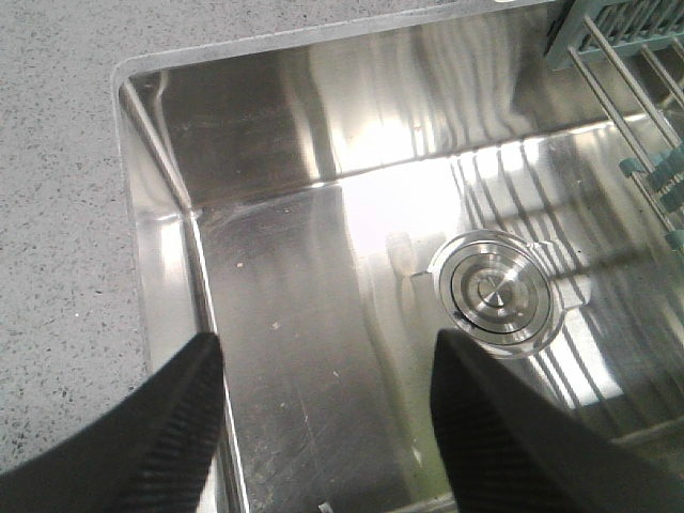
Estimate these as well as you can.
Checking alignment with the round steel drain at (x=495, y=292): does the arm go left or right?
right
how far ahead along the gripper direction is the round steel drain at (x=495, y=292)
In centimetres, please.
around 36.4 centimetres
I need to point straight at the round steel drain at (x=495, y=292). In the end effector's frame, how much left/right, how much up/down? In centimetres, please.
17.1 centimetres right, 17.4 centimetres down
